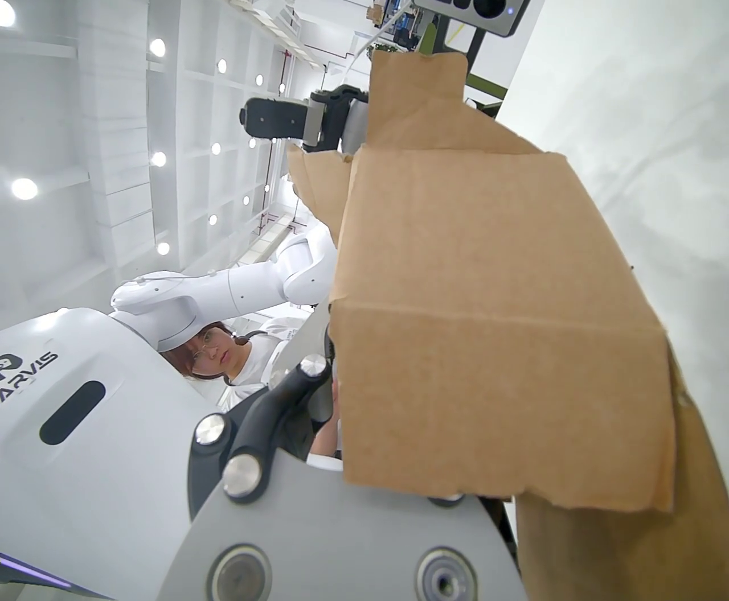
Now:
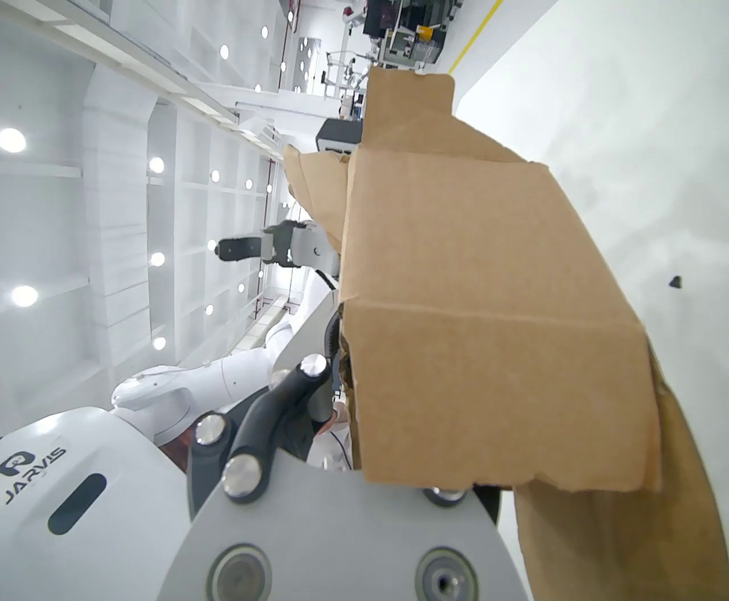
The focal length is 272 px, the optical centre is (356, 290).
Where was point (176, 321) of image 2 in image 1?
[179, 228]
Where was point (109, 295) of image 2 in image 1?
[110, 193]
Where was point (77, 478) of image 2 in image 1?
[72, 385]
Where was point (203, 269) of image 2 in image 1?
[207, 176]
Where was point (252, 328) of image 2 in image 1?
[255, 243]
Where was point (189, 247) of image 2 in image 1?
[192, 149]
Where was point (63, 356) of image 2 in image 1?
[68, 253]
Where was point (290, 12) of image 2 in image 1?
out of view
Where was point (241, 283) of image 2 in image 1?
[246, 196]
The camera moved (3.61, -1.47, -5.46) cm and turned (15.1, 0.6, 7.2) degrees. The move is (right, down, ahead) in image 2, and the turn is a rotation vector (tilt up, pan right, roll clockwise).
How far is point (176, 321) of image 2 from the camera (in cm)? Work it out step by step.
Match in image 1: (179, 228)
Lens distortion: small
With the camera's turn undone = (179, 228) rotated by (-15.1, -0.6, -7.2) degrees = (176, 323)
Parallax in y = 323 - 321 = 2 px, too small to triangulate
Depth by eye ~ 466.6 cm
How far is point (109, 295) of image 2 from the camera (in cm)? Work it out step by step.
Match in image 1: (110, 193)
Lens distortion: too large to triangulate
Depth by eye ~ 363.3 cm
